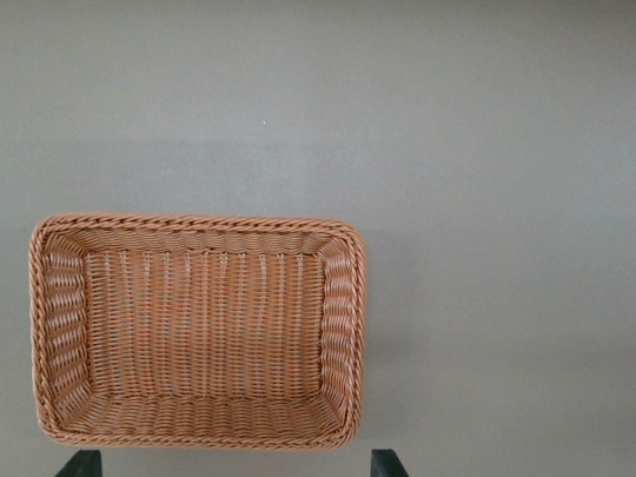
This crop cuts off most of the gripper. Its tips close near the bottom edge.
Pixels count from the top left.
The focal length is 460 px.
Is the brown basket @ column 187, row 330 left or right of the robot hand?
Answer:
With respect to the fingers, the brown basket @ column 187, row 330 is located on the left.
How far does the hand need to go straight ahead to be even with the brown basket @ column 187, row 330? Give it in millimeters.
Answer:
The forward distance from the fingertips along the gripper's axis to the brown basket @ column 187, row 330 is 360 millimeters.
